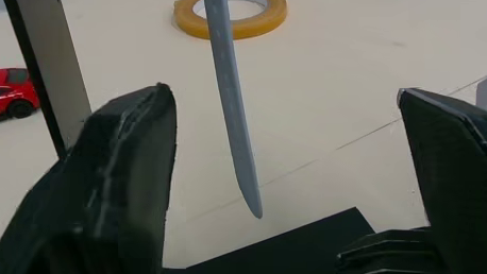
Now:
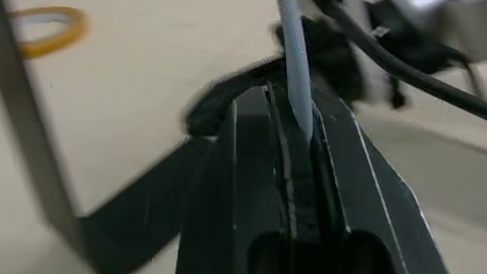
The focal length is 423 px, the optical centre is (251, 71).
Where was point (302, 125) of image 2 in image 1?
moved
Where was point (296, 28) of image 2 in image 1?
moved
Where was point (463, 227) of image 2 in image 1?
out of view
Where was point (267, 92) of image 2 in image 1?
on the gripper
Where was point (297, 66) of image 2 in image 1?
moved
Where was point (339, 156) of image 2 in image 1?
on the gripper
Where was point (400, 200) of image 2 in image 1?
on the gripper
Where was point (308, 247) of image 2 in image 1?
on the gripper
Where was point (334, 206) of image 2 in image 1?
on the gripper
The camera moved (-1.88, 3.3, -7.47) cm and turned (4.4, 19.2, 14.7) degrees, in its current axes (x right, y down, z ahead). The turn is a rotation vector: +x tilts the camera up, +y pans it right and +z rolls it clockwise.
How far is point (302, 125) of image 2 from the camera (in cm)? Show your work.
Same point in image 1: it moved, so can't triangulate
Depth by eye ≈ 7.2 cm
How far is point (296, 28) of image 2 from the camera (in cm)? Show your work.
Same point in image 1: it moved, so can't triangulate
Depth by eye ≈ 7.1 cm
